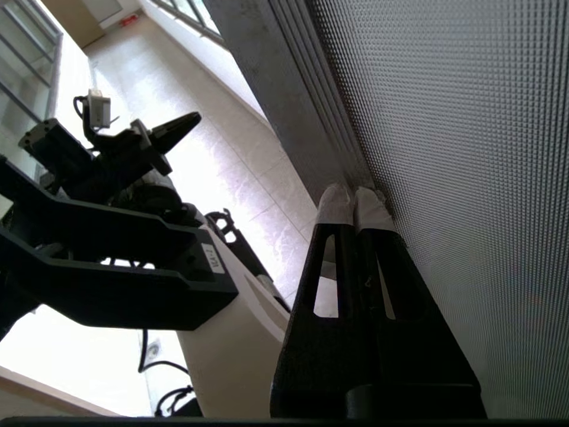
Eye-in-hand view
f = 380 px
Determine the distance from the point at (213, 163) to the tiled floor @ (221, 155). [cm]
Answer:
Somewhere around 9.0cm.
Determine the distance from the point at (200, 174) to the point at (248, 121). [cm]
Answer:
Somewhere around 56.9cm.
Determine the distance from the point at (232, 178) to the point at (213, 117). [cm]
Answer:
Somewhere around 96.8cm.
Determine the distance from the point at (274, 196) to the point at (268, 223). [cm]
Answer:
Somewhere around 20.6cm.
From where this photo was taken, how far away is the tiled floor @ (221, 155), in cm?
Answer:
I'd say 285.5cm.
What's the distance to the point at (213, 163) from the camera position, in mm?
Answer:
Estimated at 2831mm.
